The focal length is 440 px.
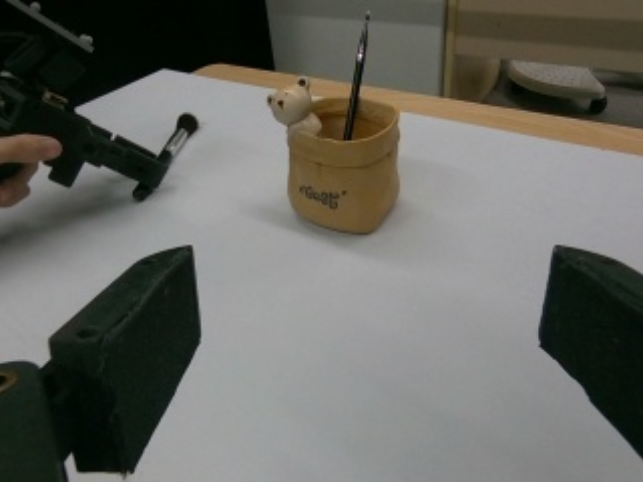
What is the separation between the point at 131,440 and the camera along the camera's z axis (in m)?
0.069

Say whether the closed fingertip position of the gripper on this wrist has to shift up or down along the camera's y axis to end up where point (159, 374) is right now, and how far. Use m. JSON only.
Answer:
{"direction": "down", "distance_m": 0.018}

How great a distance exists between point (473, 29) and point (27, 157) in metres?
1.401

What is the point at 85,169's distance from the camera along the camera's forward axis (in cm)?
44.8

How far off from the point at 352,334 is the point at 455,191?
0.533 feet

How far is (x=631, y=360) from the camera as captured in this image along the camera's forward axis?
0.075m

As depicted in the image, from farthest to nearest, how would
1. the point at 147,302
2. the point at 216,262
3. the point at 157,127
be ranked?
1. the point at 157,127
2. the point at 216,262
3. the point at 147,302

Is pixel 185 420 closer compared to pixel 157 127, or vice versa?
pixel 185 420

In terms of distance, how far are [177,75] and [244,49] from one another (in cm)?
109.1

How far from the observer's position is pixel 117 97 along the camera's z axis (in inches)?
23.87

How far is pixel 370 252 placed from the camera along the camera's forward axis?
30.5cm

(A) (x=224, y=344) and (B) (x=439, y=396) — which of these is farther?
(A) (x=224, y=344)

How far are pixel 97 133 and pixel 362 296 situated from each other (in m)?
0.250

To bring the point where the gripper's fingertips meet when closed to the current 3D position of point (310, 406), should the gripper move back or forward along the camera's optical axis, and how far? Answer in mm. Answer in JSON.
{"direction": "forward", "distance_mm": 109}

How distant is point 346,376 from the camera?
0.759 feet

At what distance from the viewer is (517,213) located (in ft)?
1.047

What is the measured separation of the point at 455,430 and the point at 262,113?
409 millimetres

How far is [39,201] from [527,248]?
419 mm

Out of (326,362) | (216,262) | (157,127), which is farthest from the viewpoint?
(157,127)

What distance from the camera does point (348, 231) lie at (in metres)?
0.318

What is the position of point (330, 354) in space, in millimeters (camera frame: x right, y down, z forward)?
(5, 63, 244)

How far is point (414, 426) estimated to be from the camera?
0.206m

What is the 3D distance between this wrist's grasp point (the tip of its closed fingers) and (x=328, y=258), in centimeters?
19.3

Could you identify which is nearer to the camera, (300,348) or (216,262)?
(300,348)

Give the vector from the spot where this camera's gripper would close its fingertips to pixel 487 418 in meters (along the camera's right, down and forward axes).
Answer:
(0.068, 0.078, 0.093)

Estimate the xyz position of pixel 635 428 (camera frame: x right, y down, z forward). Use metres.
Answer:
(0.056, 0.033, 0.076)

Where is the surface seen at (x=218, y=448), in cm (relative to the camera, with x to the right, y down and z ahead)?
(-5.0, 10.0, 21.0)
